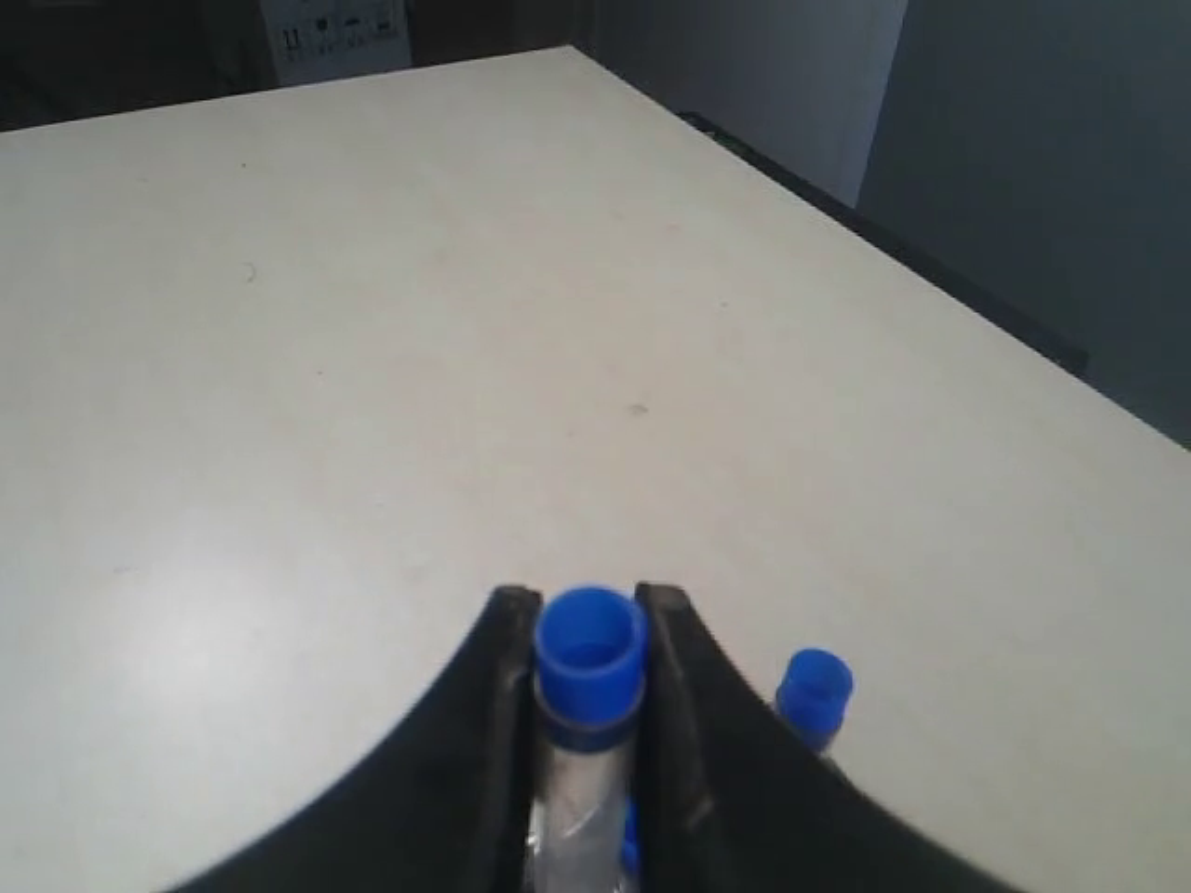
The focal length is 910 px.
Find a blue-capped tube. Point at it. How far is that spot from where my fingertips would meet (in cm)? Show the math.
Where the fingertips would meet: at (589, 651), depth ≈ 12.0 cm
Blue-capped tube: at (588, 640), depth ≈ 10.2 cm
Ahead = object depth − fingertip depth = 10.2 − 12.0 = -1.8 cm
Right of the fingertips ≈ 0.0 cm
Down from the fingertips ≈ -0.6 cm
Distance = √(ahead² + right² + down²) = √((-1.8)² + 0.0² + (-0.6)²) = 1.9 cm
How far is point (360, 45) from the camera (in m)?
1.361
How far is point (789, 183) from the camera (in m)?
0.992
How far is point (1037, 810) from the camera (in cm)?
27.3
